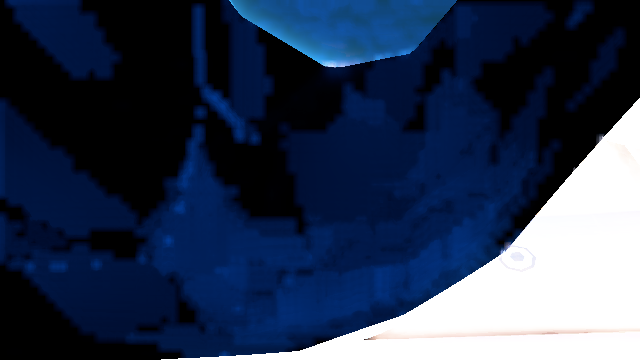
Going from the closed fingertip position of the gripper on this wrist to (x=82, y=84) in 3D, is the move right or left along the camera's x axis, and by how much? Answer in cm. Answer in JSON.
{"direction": "left", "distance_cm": 2.6}

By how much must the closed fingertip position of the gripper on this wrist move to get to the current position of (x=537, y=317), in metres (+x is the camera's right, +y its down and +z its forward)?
(0.018, 0.044, -0.099)

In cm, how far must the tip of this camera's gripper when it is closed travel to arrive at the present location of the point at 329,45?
12.3

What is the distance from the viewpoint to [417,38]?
1.42 inches

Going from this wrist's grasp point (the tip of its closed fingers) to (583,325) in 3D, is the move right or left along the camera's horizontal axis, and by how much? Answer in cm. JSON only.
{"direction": "right", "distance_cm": 2.3}

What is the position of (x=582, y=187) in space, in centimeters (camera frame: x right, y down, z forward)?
(6.2, 0.2, 12.3)

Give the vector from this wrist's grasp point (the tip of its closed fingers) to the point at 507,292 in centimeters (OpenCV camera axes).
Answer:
(1.6, 4.2, -9.5)

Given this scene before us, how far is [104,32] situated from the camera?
0.044 meters

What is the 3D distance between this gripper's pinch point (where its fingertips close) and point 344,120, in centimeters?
12.4

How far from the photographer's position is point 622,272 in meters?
0.066

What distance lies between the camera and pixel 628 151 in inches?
4.19

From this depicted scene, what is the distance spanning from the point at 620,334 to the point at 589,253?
12mm

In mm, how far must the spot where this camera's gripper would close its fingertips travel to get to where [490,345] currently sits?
112

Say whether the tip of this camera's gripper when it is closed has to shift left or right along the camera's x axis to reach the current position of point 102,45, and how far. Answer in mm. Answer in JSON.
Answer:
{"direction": "left", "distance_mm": 26}

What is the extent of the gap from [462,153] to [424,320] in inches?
1.52

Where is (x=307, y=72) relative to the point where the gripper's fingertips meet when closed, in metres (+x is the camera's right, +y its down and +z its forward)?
(-0.009, 0.018, -0.116)
